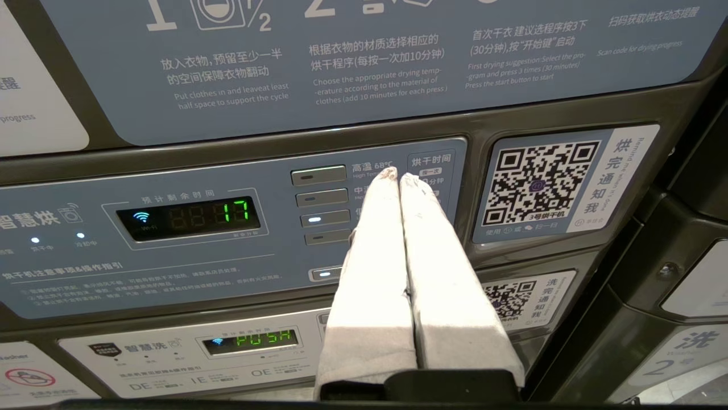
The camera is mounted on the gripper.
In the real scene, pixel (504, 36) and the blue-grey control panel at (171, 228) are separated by 23.0 cm, point to point.
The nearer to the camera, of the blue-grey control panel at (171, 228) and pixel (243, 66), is pixel (243, 66).
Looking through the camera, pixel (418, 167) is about 24.0 cm away.
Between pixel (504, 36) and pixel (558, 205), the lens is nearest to pixel (504, 36).
